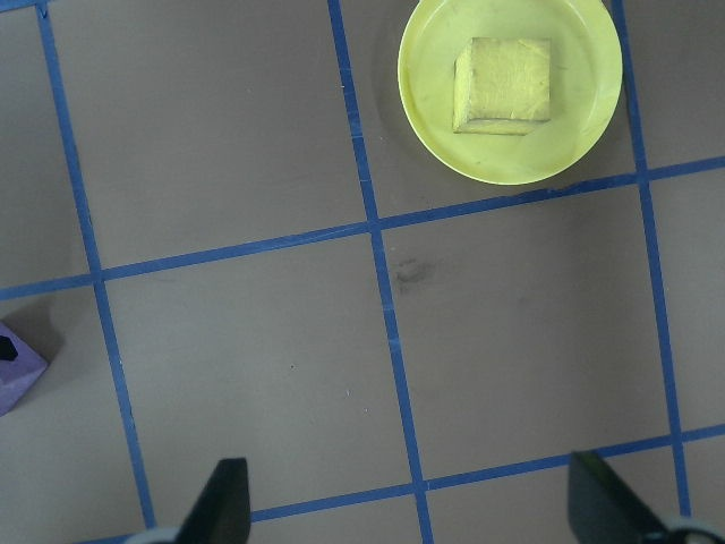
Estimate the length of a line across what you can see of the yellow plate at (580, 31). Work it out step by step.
Physical size ~ 18.3 cm
Edge pixels: (400, 92), (619, 92)
Size in the image = 619 - 400 = 219 px
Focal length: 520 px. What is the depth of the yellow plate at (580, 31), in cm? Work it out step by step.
Depth = focal length * physical size / size in the image = 520 * 18.3 / 219 = 43.5 cm
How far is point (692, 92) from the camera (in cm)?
45.3
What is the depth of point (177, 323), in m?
0.460
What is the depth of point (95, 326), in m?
0.459
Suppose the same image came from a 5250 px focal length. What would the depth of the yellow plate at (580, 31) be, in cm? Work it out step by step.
Depth = focal length * physical size / size in the image = 5250 * 18.3 / 219 = 438.7 cm
